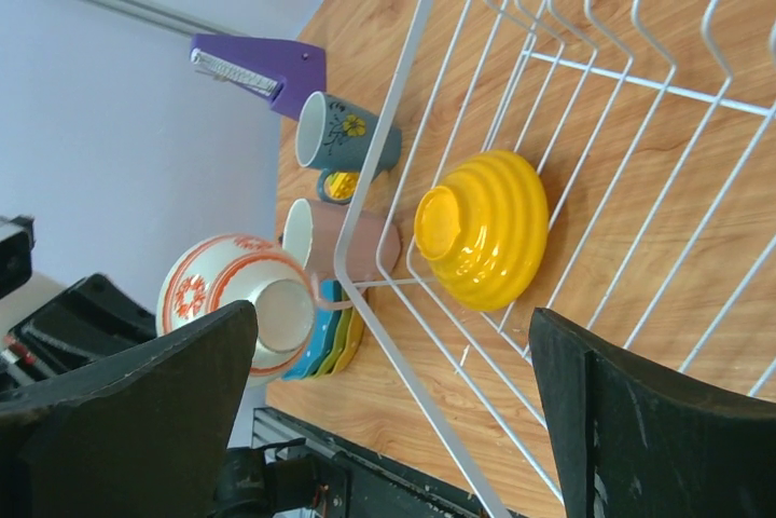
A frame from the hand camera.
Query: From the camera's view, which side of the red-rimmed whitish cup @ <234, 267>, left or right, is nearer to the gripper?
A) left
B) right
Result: B
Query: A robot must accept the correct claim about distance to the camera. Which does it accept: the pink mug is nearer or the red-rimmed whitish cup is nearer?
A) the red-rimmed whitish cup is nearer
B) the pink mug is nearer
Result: A
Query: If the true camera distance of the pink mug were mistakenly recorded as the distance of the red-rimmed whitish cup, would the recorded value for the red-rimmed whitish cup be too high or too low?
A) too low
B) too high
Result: B
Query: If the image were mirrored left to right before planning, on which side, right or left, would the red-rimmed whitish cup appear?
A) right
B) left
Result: A
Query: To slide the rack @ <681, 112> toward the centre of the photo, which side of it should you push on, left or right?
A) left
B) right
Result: B
